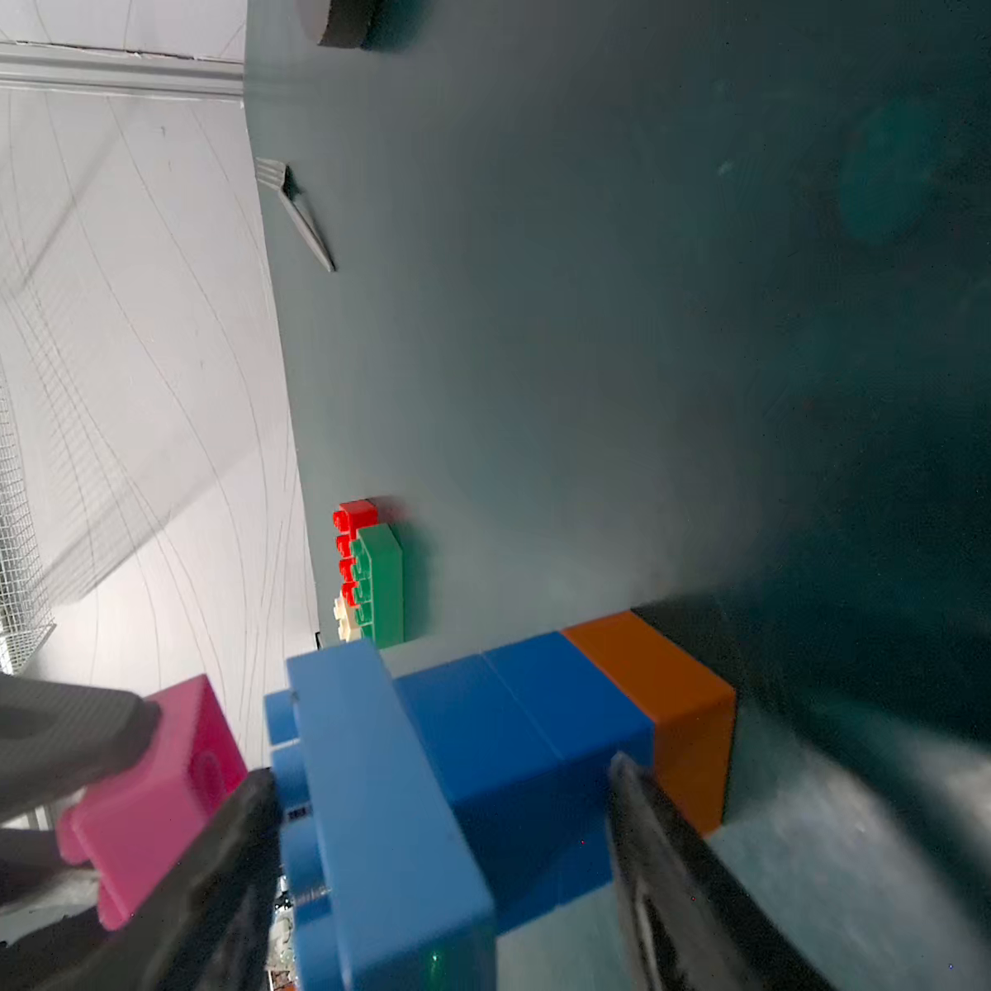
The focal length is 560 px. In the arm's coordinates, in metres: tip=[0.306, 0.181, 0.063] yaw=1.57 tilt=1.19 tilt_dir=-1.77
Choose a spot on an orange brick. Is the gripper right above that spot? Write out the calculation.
Orange brick: pixel (680, 711)
Where the gripper would land: (683, 722)
Error right in the picture ≈ 0.010 m
Error up in the picture ≈ 0.013 m
Picture right, in the arm's axes = (cos(yaw), sin(yaw)) = (cos(1.57), sin(1.57)) = (0.001, 1.000)
Picture up, in the arm's axes = (-sin(yaw), cos(yaw)) = (-1.000, 0.001)
Move = error right · picture right + error up · picture up = 0.010 · (0.001, 1.000) + 0.013 · (-1.000, 0.001) = (-0.013, 0.010) m
Goal = tip + move = (0.306, 0.181) + (-0.013, 0.010) = (0.293, 0.191) m
Length of the move = √((-0.013)² + 0.010²) = 0.016 m
Lined up (within 0.02 m)? 0.016 < 0.02, so yes
